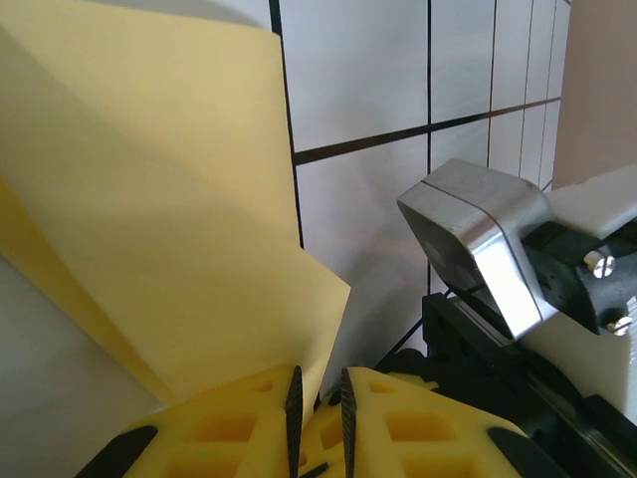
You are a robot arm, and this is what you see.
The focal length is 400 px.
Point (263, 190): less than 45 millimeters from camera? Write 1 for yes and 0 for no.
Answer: 0
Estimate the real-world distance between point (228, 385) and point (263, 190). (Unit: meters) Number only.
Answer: 0.051
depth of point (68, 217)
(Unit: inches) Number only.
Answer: 2.5
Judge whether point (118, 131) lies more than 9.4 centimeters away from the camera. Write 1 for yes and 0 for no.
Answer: 0
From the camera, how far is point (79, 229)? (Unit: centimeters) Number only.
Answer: 6.5
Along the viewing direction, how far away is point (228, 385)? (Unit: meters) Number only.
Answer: 0.080
